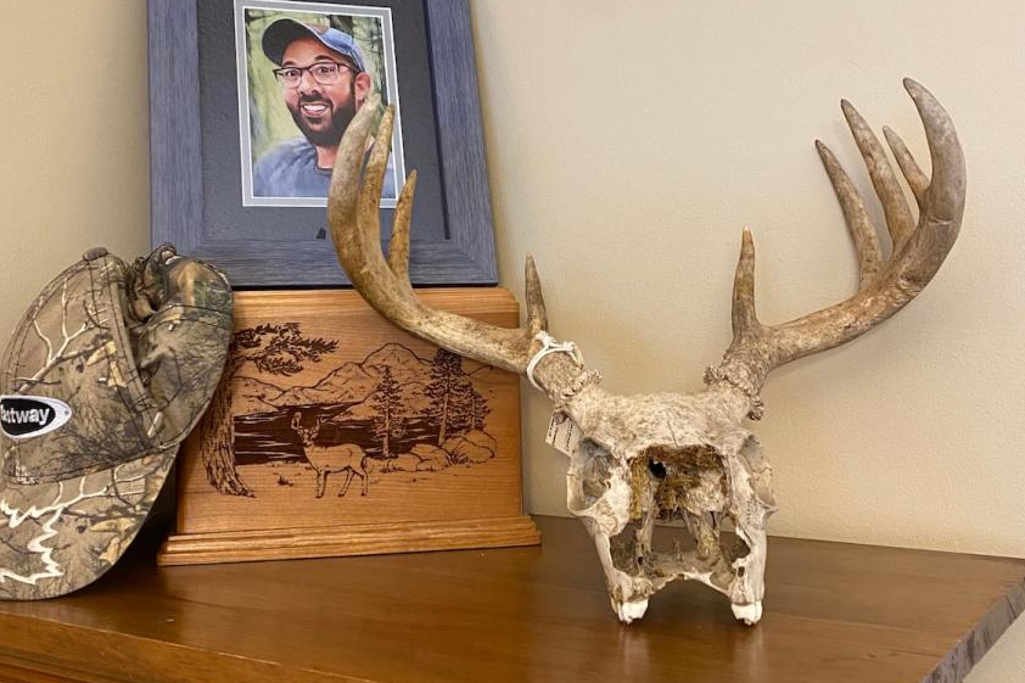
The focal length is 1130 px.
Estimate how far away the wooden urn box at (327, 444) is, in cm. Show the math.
Edge pixels: (167, 537), (540, 537)
True size ≈ 34.2 cm
Size in pixels = 540 − 167 = 373 px
Depth = focal length × true size ÷ size in pixels = 1130 × 34.2 ÷ 373 = 103.6 cm
